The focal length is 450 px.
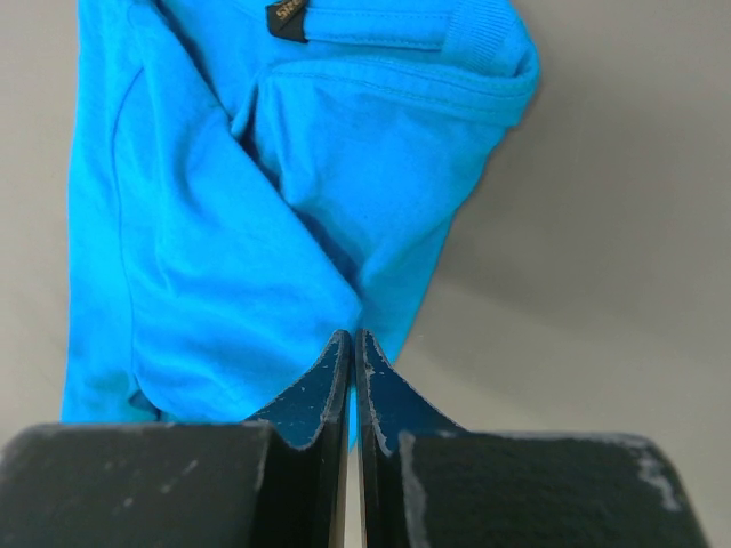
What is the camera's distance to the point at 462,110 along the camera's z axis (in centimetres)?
12.5

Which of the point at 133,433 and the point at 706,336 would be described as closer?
the point at 133,433

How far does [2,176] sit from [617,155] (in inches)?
16.66

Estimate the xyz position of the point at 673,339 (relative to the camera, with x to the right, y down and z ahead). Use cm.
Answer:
(9.0, 1.8, 12.9)

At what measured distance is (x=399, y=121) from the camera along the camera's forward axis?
0.456ft

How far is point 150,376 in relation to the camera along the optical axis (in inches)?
10.08

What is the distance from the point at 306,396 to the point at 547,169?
9.9 centimetres

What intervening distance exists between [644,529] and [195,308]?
21.5 cm

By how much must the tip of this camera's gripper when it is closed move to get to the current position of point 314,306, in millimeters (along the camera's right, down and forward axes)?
(-17, -9, 31)

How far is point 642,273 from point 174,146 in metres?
0.181

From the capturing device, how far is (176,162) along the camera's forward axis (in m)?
0.190

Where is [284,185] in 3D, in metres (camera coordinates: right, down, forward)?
(-0.030, -0.035, 0.168)

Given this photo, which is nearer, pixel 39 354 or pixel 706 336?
pixel 706 336

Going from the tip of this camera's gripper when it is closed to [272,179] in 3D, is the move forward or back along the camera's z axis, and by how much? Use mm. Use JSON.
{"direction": "forward", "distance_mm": 31}

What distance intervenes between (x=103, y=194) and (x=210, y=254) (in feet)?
0.293

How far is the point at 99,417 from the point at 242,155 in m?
0.248

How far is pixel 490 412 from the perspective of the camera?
16.7cm

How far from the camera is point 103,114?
224 mm

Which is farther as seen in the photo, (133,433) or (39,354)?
(39,354)

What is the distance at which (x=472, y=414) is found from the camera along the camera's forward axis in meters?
0.172

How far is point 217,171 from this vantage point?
7.31 inches

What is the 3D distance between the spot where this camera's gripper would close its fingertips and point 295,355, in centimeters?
5.6

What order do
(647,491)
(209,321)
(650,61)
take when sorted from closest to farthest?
(647,491) → (650,61) → (209,321)

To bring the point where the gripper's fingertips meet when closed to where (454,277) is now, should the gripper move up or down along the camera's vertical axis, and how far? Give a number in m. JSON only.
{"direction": "up", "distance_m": 0.020}

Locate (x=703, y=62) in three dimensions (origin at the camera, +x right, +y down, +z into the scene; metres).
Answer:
(0.084, -0.054, 0.110)

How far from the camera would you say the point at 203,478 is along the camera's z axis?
3.1 cm

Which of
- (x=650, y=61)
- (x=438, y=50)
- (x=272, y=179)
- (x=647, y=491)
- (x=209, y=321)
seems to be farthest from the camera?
(x=209, y=321)
